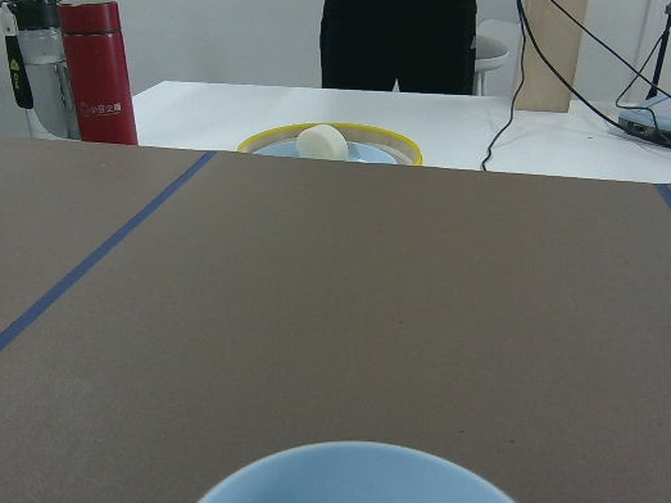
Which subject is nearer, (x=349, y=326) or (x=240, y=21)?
(x=349, y=326)

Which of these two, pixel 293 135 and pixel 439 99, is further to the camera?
pixel 439 99

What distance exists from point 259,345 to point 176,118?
0.814m

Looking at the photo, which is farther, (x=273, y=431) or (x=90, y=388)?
(x=90, y=388)

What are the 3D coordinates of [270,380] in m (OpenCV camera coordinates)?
(-0.033, 0.064, 0.297)

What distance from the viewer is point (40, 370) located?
0.991ft

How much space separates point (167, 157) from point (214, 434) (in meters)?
0.362

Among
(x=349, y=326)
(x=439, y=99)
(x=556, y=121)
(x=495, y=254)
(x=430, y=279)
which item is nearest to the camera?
(x=349, y=326)

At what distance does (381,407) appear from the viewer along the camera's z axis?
0.926ft

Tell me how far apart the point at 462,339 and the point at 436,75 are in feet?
4.015

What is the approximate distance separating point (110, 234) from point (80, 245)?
0.024 metres

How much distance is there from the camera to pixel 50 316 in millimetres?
343

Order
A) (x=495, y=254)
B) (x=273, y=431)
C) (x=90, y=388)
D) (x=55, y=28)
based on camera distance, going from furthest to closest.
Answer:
(x=55, y=28)
(x=495, y=254)
(x=90, y=388)
(x=273, y=431)

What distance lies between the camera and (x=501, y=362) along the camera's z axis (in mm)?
311

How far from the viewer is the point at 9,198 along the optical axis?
1.587 ft

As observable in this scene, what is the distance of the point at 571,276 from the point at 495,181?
0.511ft

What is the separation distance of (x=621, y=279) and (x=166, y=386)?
0.283 meters

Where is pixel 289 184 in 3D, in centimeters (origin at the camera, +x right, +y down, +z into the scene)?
(-4.0, -5.8, 51.3)

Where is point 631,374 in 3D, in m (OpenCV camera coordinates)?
(0.149, 0.061, 0.304)

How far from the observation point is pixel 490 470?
251 millimetres

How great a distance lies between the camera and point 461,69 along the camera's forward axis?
1.446 metres

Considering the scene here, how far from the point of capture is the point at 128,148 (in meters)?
0.587

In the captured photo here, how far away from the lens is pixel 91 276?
381mm
